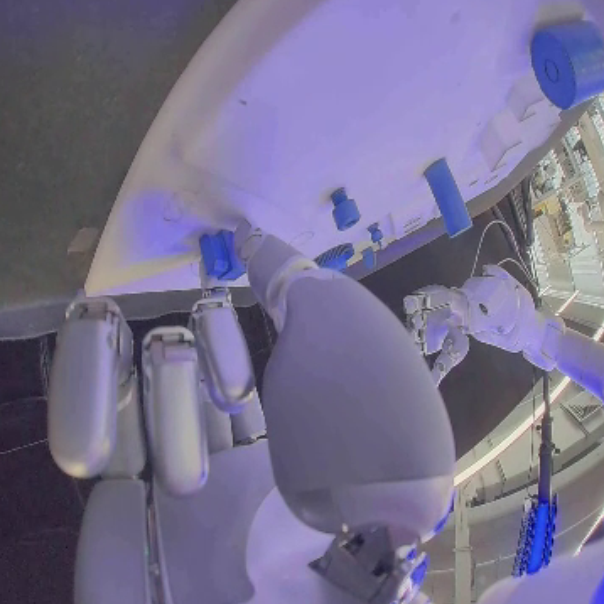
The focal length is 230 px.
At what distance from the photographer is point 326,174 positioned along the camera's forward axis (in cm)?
9.5

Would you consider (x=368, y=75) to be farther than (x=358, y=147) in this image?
No

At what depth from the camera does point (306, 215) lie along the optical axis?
0.398ft

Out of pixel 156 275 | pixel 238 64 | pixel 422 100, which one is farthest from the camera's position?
pixel 156 275

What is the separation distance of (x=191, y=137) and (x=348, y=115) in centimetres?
5.0

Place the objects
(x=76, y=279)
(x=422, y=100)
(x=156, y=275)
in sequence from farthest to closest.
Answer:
(x=156, y=275), (x=76, y=279), (x=422, y=100)

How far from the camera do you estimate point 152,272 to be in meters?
0.13

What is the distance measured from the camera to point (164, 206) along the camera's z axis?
83 mm

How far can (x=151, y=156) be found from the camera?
0.195 ft

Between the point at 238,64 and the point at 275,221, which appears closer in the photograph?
the point at 238,64

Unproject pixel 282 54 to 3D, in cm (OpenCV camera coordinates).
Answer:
(-0.3, -4.5, 4.0)

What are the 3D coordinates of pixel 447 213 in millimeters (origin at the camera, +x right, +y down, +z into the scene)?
(93, -44, 125)

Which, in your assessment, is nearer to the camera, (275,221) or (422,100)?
(422,100)

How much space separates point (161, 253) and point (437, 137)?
162mm

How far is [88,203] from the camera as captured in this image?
0.06 metres

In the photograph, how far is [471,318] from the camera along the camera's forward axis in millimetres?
335

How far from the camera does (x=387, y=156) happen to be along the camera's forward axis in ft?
0.33

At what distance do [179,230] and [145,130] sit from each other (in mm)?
52

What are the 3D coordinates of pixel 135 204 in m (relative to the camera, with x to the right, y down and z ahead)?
(-0.066, -0.032, 0.072)

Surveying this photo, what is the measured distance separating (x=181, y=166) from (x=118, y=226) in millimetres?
39

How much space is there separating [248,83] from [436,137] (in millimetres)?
103

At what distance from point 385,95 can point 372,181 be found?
0.06 meters

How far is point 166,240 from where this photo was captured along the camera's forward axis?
0.11 m
